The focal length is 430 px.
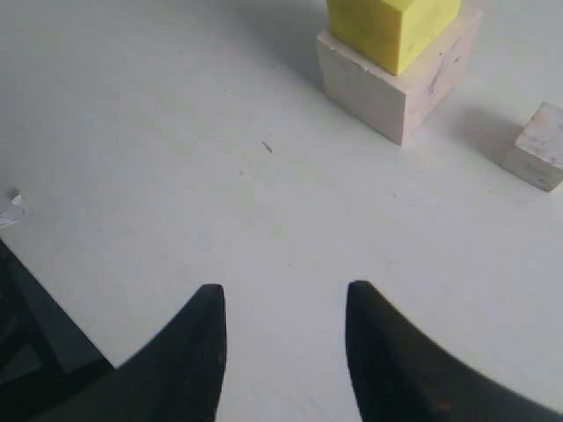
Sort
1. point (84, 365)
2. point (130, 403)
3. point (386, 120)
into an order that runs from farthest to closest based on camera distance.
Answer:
point (84, 365)
point (386, 120)
point (130, 403)

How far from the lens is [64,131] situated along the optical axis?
441 mm

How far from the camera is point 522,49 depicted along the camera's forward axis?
1.173 feet

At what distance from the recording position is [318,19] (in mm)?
415

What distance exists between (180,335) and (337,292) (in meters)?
0.251

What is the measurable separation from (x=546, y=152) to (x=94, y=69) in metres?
0.421

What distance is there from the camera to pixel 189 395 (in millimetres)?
80

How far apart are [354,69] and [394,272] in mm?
150

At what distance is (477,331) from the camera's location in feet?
0.973

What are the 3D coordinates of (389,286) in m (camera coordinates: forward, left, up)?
(0.319, -0.080, -0.068)

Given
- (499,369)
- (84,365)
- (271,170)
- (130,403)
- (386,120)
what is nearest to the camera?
(130,403)

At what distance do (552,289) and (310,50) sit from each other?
10.83 inches

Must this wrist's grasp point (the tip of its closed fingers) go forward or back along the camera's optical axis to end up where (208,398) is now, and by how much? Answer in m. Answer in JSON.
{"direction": "back", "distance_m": 0.022}

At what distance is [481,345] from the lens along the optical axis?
11.56 inches

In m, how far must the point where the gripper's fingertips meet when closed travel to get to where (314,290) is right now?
0.216

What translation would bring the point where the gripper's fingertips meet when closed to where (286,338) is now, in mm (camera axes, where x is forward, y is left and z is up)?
(204, -3, -74)

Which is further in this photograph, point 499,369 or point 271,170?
point 271,170

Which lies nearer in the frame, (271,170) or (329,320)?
(329,320)

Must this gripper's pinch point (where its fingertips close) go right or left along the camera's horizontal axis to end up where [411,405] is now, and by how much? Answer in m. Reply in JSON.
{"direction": "right", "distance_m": 0.019}

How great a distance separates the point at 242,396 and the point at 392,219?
17.3 centimetres

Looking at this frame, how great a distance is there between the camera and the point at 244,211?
366 millimetres

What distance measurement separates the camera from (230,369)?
0.326 meters

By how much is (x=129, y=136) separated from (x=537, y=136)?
1.123ft

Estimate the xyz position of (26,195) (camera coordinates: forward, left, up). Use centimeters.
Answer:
(42.4, 24.5, -0.1)

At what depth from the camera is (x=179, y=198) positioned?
0.385 meters

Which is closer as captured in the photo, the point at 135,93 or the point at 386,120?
the point at 386,120

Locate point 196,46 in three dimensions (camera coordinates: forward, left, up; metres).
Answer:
(0.439, 0.084, 0.149)
